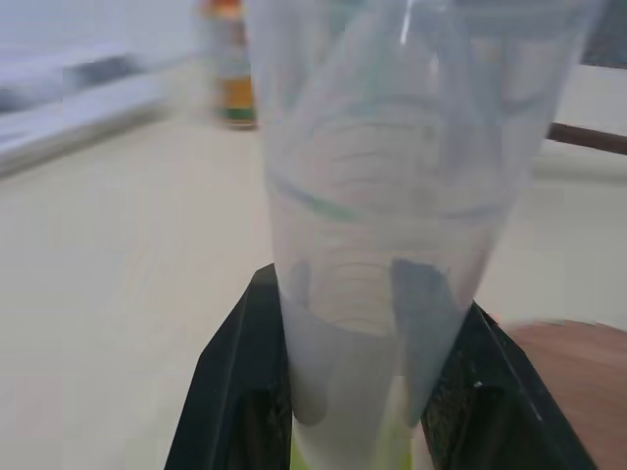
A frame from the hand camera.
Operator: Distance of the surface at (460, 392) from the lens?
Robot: about 0.062 m
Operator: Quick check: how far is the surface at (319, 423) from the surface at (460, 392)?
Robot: about 0.025 m
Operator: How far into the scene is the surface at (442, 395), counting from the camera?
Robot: about 0.067 m
